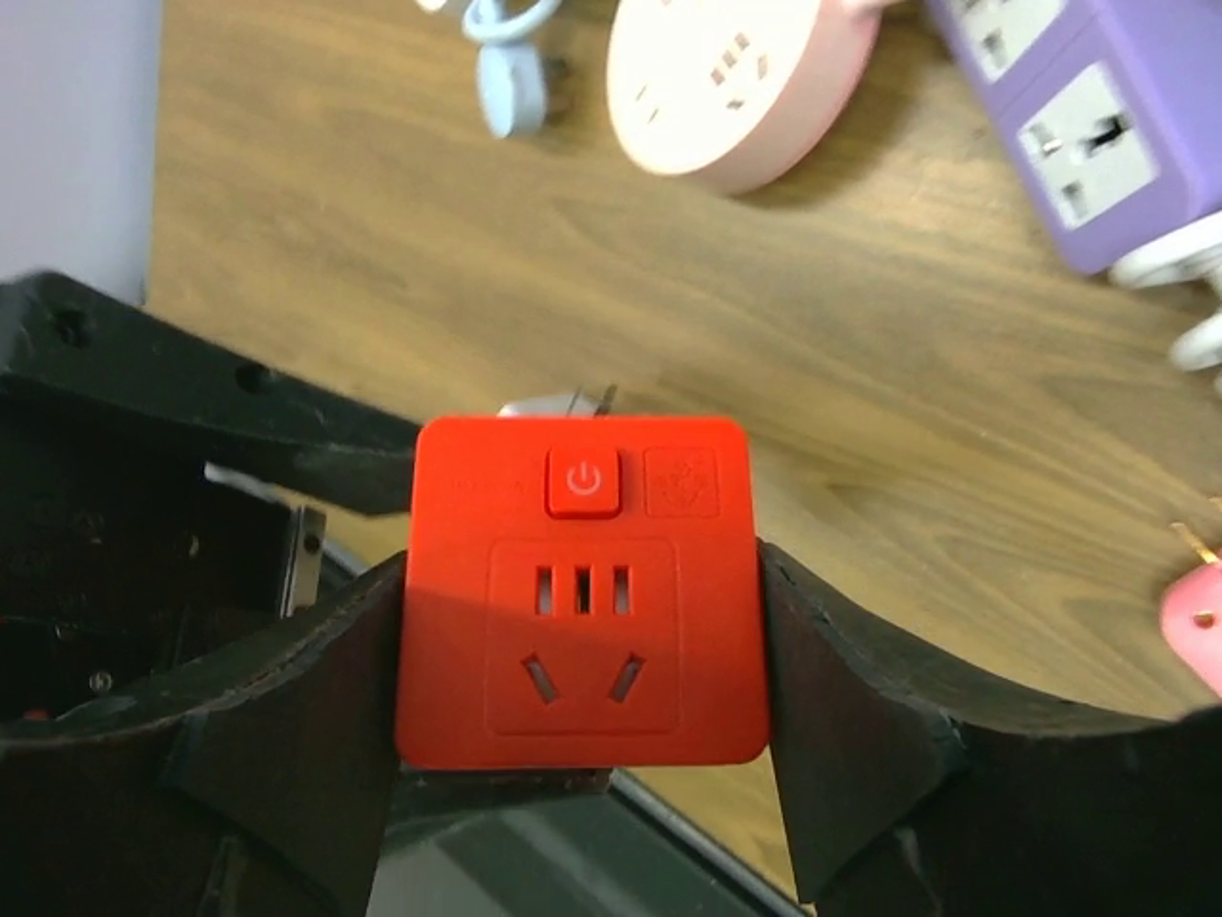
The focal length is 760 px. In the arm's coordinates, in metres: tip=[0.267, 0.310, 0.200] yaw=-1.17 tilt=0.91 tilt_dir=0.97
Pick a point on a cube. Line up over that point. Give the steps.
Cube: at (583, 593)
Where the gripper would land: (588, 561)
Offset right in the image: about 0.012 m
Offset up in the image: about -0.001 m
Image right, in the arm's axes = (cos(yaw), sin(yaw)) = (cos(-1.17), sin(-1.17)) = (0.390, -0.921)
Image up, in the arm's axes = (-sin(yaw), cos(yaw)) = (0.921, 0.390)
Move = offset right * image right + offset up * image up = 0.012 * (0.390, -0.921) + (-0.001) * (0.921, 0.390) = (0.004, -0.011) m
New position = tip + move = (0.267, 0.310) + (0.004, -0.011) = (0.271, 0.299) m
Length of the move = sqrt(0.004^2 + (-0.011)^2) = 0.012 m
Lined up to begin with (within 0.02 m)? 0.012 < 0.02, so yes
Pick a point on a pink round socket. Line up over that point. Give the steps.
Pink round socket: at (736, 77)
Where the gripper would land: (588, 561)
Offset right in the image: about -0.025 m, ignoring height (the point only appears right of the landing spot because of the viewpoint)
Offset up in the image: about 0.127 m
Image right, in the arm's axes = (cos(yaw), sin(yaw)) = (cos(-1.17), sin(-1.17)) = (0.390, -0.921)
Image up, in the arm's axes = (-sin(yaw), cos(yaw)) = (0.921, 0.390)
Move = offset right * image right + offset up * image up = -0.025 * (0.390, -0.921) + 0.127 * (0.921, 0.390) = (0.107, 0.073) m
New position = tip + move = (0.267, 0.310) + (0.107, 0.073) = (0.374, 0.383) m
Length of the move = sqrt(0.107^2 + 0.073^2) = 0.130 m
Lined up to begin with (within 0.02 m)? 0.130 >= 0.02, so no
